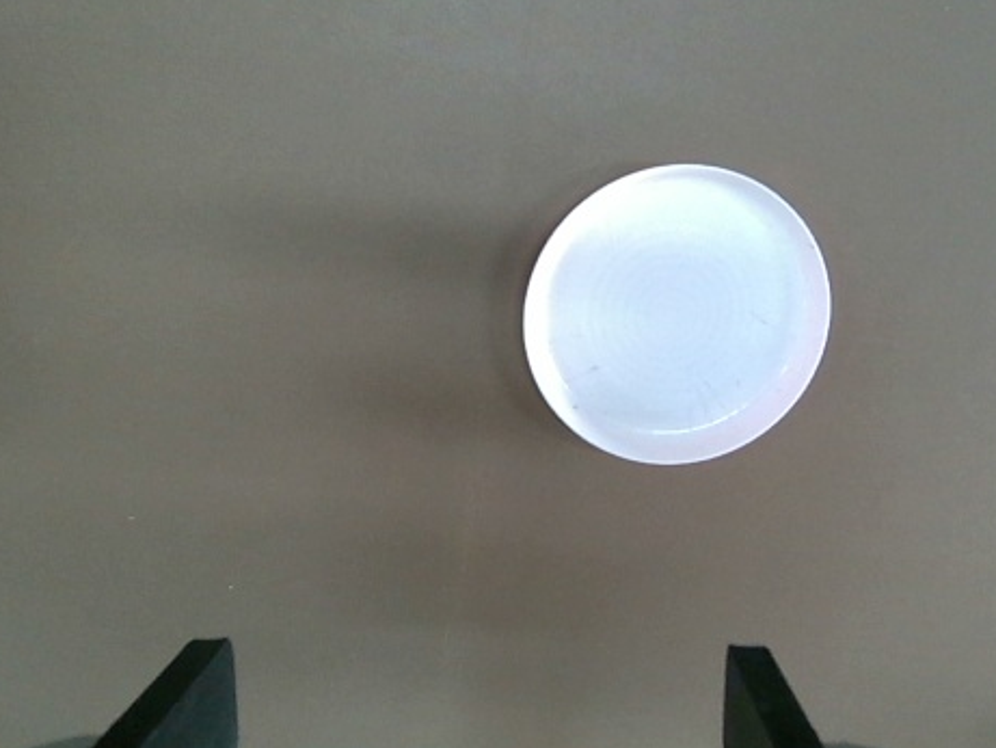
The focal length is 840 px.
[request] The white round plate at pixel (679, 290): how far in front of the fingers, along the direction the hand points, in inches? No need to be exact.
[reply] 14 inches along the approach axis.
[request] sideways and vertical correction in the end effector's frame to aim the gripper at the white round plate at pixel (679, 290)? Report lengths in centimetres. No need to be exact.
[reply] Shift 10 centimetres right and 6 centimetres up.
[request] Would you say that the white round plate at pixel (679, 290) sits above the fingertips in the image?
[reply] Yes.
